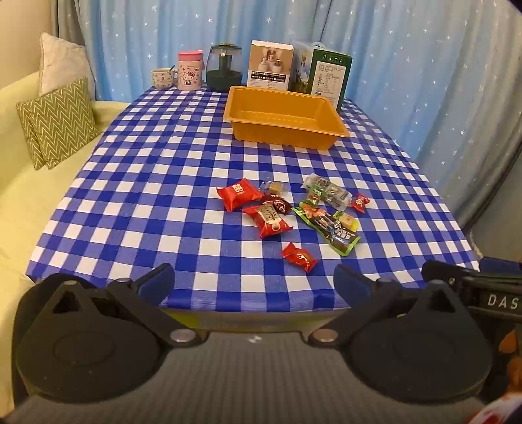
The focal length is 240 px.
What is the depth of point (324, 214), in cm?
35.0
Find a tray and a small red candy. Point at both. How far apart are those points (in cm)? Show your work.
Tray: at (272, 113), depth ~ 63.4 cm
Small red candy: at (240, 193), depth ~ 36.6 cm
Gap in the image plane ~ 24.4 cm
Depth gap = 63.4 - 36.6 = 26.8 cm
Straight-line distance = sqrt(gap in the image plane**2 + depth gap**2) = sqrt(24.4**2 + 26.8**2) = 36.2 cm
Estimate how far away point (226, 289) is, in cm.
27.3
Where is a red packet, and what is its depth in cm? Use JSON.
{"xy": [269, 221], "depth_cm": 32.7}
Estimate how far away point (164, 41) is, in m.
0.917
